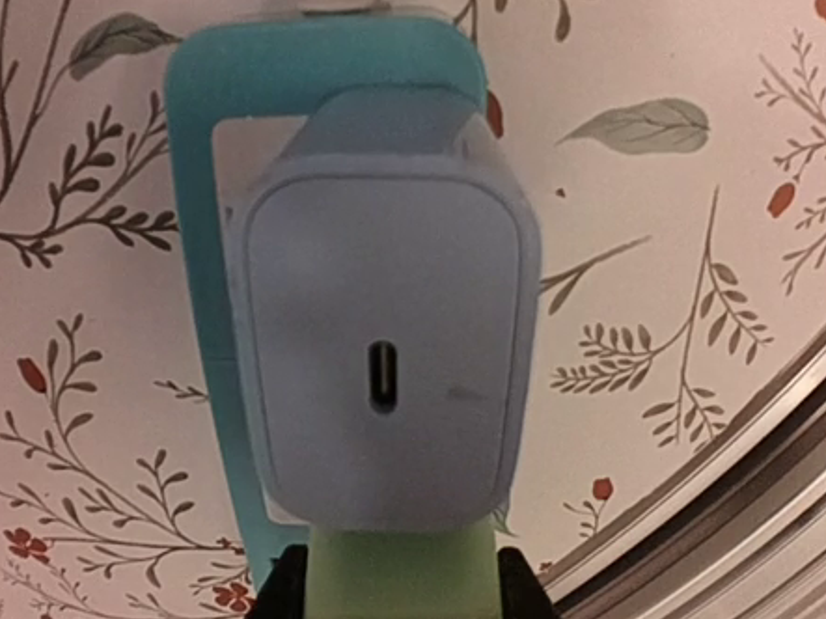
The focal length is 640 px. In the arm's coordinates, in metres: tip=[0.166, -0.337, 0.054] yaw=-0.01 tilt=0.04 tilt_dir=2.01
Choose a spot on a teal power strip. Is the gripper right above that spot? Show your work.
Teal power strip: pixel (254, 69)
Spot straight below the gripper: (403, 579)
Error right in the picture ≈ -0.023 m
Error up in the picture ≈ 0.075 m
Picture right, in the arm's axes = (cos(yaw), sin(yaw)) = (cos(-0.01), sin(-0.01)) = (1.000, -0.010)
Picture up, in the arm's axes = (-sin(yaw), cos(yaw)) = (0.010, 1.000)
Move = error right × picture right + error up × picture up = -0.023 × (1.000, -0.010) + 0.075 × (0.010, 1.000) = (-0.022, 0.075) m
Goal = tip + move = (0.166, -0.337) + (-0.022, 0.075) = (0.144, -0.262) m
Distance to move = √((-0.022)² + 0.075²) = 0.078 m
Lined up (within 0.02 m)? 0.078 ≥ 0.02, so no
